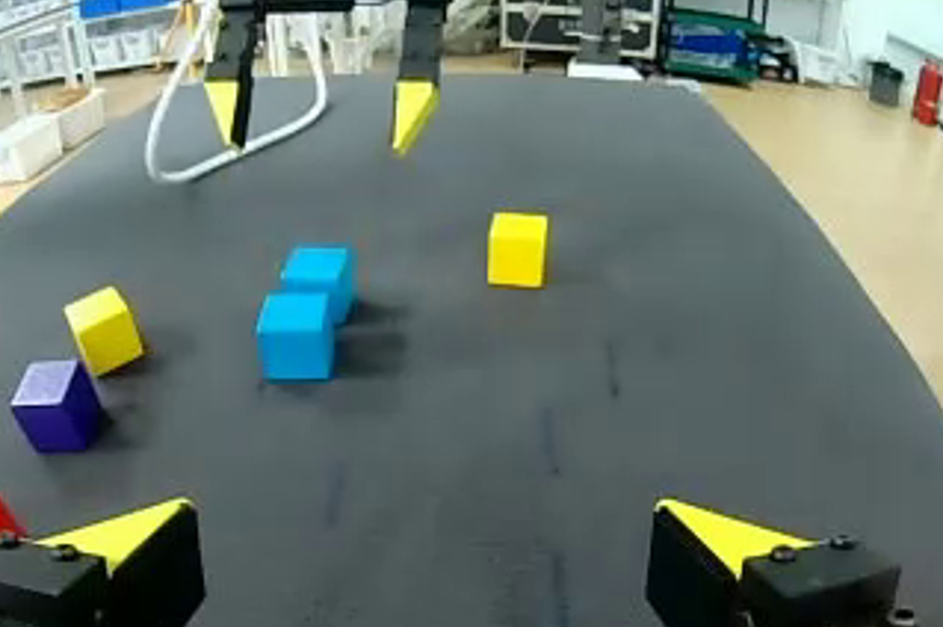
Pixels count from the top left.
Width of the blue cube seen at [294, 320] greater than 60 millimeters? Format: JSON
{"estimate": false}
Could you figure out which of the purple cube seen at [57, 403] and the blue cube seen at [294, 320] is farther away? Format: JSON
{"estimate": "blue cube"}
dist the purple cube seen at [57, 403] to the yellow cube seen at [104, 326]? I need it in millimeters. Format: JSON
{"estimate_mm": 61}
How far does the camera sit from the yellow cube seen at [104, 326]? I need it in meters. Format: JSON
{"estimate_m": 0.277}
